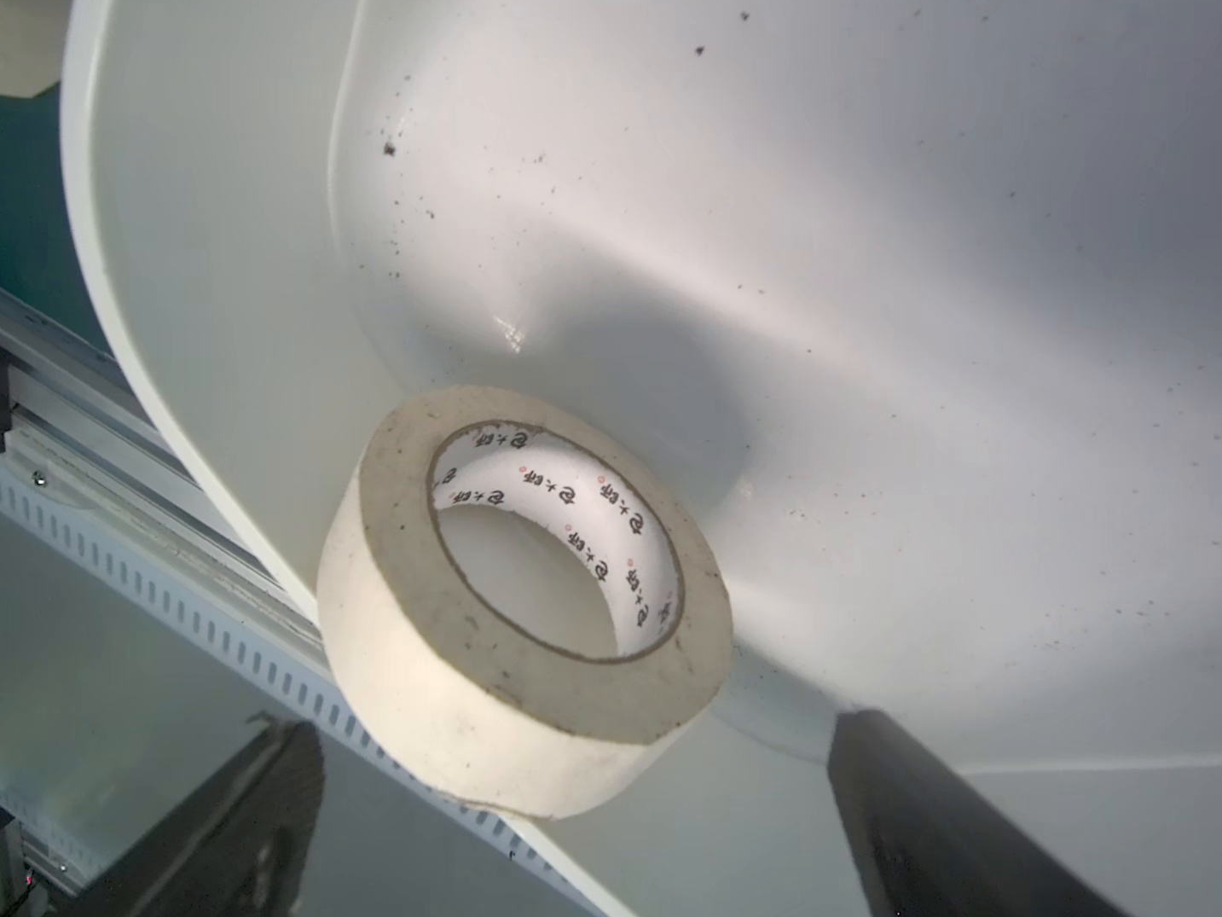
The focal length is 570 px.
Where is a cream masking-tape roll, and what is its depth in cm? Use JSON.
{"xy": [529, 728], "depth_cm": 11.6}
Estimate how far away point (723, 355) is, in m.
0.188
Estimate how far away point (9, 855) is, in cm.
55.5
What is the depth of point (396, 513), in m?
0.134
